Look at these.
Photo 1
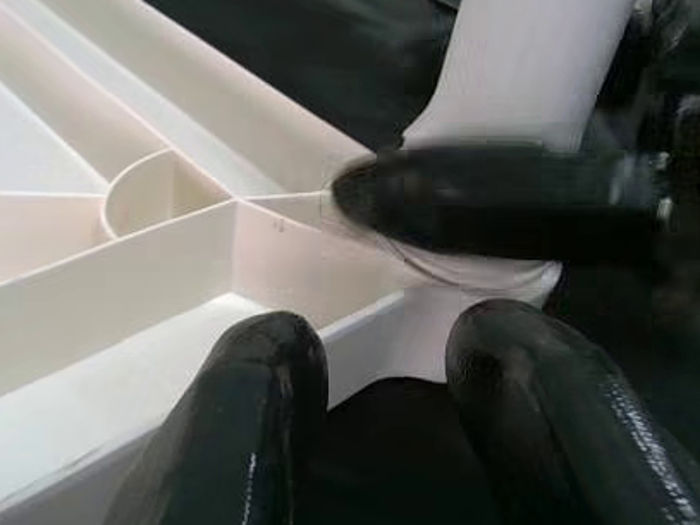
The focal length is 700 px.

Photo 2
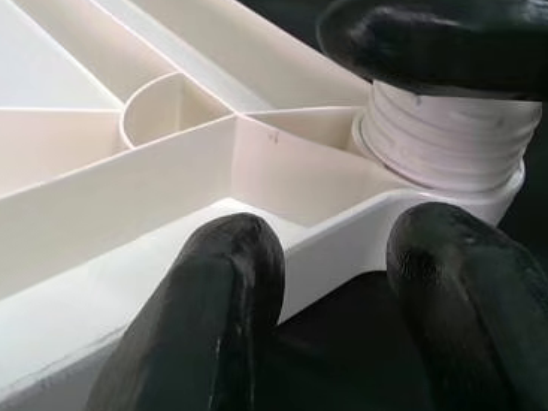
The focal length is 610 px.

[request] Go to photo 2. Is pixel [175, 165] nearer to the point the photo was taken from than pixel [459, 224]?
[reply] no
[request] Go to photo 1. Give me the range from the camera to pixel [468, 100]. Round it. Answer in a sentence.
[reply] The z-distance from the camera to pixel [468, 100] is 16 cm.
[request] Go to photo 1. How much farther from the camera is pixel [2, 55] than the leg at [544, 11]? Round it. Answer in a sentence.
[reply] Seen from the camera, pixel [2, 55] lies further off than the leg at [544, 11] by about 14 cm.
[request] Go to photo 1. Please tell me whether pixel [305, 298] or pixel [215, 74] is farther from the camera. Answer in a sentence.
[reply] For pixel [305, 298] versus pixel [215, 74], the deeper object is pixel [215, 74].
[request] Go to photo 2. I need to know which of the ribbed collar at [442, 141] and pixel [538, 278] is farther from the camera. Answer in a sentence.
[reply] Between the ribbed collar at [442, 141] and pixel [538, 278], the more distant from the lens is the ribbed collar at [442, 141].
